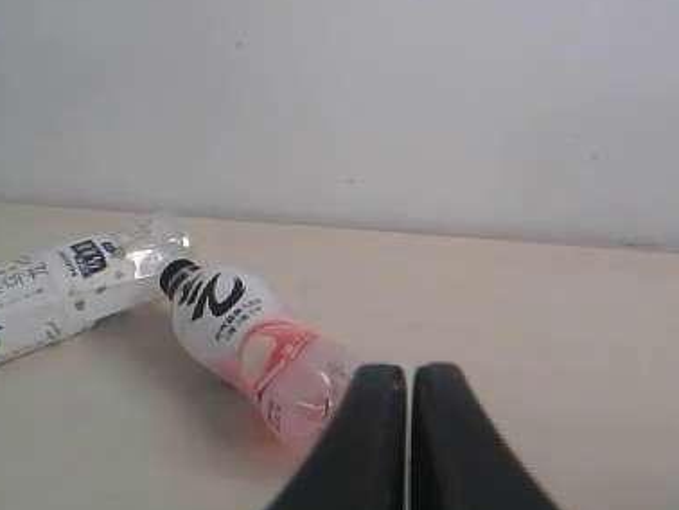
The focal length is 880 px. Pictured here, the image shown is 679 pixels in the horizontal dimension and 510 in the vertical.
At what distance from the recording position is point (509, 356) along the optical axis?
639 mm

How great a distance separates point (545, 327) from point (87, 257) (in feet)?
1.114

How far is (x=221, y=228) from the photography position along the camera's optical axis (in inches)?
31.74

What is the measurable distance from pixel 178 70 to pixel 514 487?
71.0cm

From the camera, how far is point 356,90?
0.738 meters

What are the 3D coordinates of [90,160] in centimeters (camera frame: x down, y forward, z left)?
(-8.7, 82.3, 22.5)

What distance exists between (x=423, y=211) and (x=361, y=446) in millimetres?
707

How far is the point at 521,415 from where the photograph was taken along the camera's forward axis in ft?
1.924

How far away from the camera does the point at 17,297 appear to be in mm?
624

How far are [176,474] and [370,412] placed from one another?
1.558ft

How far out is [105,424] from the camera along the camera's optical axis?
1.942 feet

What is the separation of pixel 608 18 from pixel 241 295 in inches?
13.86

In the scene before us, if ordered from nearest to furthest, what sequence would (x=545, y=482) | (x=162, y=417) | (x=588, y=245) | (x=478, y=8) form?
(x=545, y=482) → (x=162, y=417) → (x=478, y=8) → (x=588, y=245)

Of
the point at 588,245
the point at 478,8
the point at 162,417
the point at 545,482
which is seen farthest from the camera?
the point at 588,245

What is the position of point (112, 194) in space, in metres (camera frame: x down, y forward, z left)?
(-0.057, 0.840, 0.210)

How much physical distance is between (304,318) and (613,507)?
0.877 feet

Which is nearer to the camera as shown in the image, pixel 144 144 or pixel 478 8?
pixel 478 8

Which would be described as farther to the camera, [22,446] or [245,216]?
[245,216]

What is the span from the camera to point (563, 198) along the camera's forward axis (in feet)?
2.509

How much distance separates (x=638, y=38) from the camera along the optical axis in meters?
0.672

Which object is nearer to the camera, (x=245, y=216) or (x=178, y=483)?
(x=178, y=483)

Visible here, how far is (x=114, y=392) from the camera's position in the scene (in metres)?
0.617

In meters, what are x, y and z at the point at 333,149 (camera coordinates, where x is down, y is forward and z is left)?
(-0.092, 0.775, 0.006)
